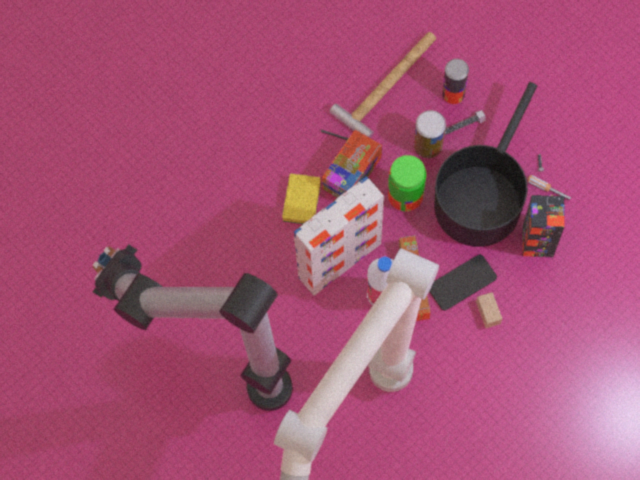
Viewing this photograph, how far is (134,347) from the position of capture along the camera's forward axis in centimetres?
328.1

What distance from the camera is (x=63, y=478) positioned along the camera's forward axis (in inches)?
125.35

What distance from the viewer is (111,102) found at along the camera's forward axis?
3.486 meters

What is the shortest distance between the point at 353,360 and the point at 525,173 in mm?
803

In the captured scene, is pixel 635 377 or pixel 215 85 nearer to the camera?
pixel 635 377

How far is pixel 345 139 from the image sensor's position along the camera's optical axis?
11.276 feet

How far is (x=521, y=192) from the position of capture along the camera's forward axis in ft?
10.947

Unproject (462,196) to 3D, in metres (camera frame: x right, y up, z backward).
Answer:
(0.319, 0.097, -3.383)

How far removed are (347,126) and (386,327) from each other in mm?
753

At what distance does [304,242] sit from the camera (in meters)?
3.051

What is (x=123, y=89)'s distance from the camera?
349.7 centimetres

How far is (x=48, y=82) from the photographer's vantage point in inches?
138.09

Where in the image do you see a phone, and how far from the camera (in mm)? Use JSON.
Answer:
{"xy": [462, 282], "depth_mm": 3308}

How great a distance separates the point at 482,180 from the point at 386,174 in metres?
0.216

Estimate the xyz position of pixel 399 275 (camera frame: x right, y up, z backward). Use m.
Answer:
(0.148, -0.066, -2.816)

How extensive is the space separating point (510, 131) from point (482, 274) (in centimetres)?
31.9

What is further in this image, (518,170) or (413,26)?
(413,26)

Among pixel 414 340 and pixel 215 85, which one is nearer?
pixel 414 340
